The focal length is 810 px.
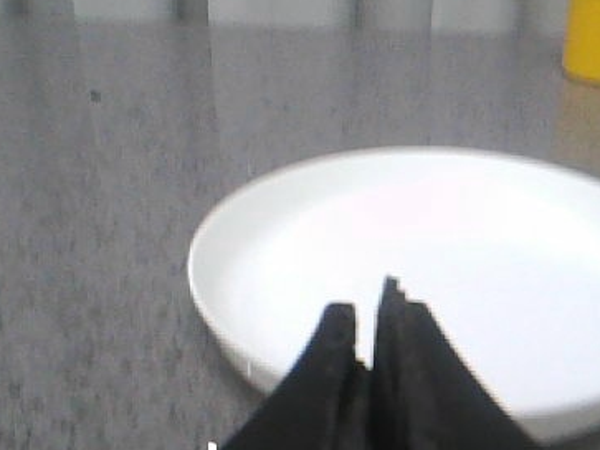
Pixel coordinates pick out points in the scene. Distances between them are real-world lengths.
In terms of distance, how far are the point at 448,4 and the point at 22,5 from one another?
0.383 meters

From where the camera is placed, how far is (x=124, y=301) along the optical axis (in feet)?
1.011

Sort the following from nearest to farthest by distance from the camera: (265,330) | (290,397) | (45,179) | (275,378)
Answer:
1. (290,397)
2. (275,378)
3. (265,330)
4. (45,179)

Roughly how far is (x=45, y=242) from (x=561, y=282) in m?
0.212

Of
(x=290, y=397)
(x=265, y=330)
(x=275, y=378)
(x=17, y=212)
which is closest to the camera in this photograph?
(x=290, y=397)

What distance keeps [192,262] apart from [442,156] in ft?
0.486

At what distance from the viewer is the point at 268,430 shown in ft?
0.277

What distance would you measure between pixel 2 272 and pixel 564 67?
41.0cm

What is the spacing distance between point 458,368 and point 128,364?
0.634 feet

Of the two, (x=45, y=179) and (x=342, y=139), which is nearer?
(x=45, y=179)

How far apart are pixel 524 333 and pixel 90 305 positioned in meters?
0.156

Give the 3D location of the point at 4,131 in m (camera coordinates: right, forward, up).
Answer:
(-0.167, 0.479, 0.054)

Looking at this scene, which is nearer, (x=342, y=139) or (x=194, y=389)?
(x=194, y=389)

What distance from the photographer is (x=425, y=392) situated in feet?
0.294

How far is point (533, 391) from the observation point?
25.0 centimetres

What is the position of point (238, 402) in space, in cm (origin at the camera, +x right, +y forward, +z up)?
(-1.8, 25.3, -5.3)

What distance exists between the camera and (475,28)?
2.257 ft

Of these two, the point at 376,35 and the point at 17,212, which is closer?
the point at 17,212

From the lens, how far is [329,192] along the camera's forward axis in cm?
37.0

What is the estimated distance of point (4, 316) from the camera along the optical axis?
0.990 feet

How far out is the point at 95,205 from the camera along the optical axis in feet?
1.262

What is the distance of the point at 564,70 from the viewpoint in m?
0.570

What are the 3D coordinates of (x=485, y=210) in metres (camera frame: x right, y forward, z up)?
(0.084, 0.361, 0.006)
